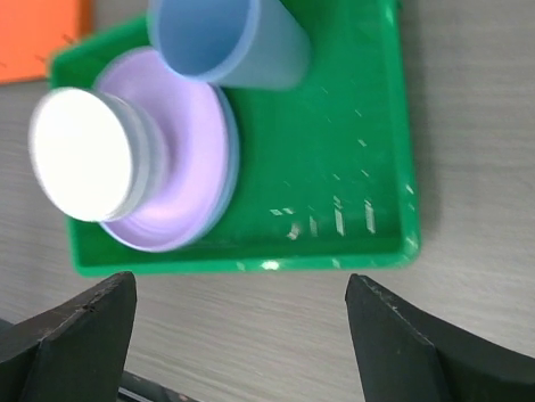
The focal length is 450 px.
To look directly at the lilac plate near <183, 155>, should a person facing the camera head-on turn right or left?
Right
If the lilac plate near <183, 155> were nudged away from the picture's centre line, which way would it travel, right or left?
Left
